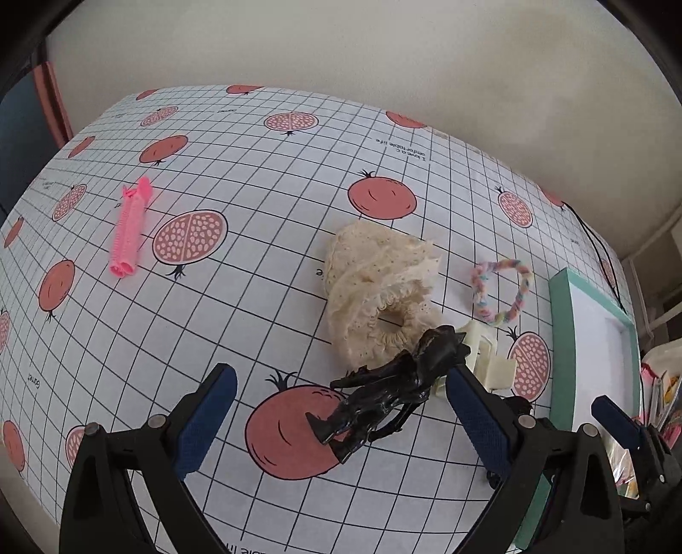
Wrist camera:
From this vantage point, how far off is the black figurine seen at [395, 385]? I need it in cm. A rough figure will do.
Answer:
13 cm
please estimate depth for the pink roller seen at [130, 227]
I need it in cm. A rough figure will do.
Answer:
17 cm
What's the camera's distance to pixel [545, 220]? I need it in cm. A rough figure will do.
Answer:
29 cm
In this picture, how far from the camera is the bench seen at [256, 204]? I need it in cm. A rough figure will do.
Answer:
22 cm
